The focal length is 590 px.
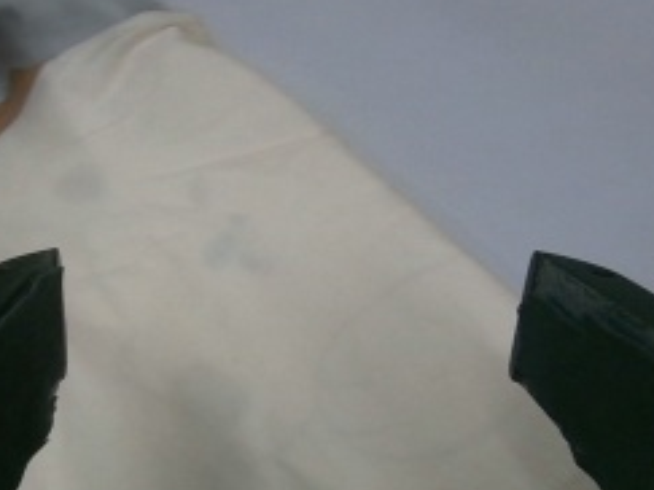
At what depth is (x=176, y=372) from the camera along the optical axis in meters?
0.17

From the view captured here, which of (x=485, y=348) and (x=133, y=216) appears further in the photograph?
(x=133, y=216)

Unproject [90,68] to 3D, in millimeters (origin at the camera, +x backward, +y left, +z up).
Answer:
(-268, 114, 85)

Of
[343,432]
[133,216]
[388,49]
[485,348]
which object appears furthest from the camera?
[388,49]

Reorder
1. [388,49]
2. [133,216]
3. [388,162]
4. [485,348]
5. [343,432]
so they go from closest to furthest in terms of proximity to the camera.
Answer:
1. [343,432]
2. [485,348]
3. [133,216]
4. [388,162]
5. [388,49]

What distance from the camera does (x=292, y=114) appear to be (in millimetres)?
263

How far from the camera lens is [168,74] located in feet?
0.88

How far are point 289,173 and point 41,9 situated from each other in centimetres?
22.7

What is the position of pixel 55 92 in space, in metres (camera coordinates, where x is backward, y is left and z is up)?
(-0.268, 0.132, 0.074)

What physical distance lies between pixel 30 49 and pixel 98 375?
0.23 meters

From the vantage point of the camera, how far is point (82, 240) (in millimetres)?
206

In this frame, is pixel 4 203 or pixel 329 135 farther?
pixel 329 135

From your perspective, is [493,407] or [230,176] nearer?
[493,407]

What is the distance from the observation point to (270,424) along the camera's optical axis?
0.529ft

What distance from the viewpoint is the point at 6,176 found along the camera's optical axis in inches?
9.06

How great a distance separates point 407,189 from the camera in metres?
0.23

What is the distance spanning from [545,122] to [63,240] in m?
0.20

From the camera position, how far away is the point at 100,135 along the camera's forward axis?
251 millimetres

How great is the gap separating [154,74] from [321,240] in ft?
0.41

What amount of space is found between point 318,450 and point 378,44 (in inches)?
8.68

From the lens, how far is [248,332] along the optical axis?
0.595ft

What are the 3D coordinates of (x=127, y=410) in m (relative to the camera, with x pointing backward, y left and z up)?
(-0.161, 0.057, -0.048)

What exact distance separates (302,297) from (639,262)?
11.1 cm
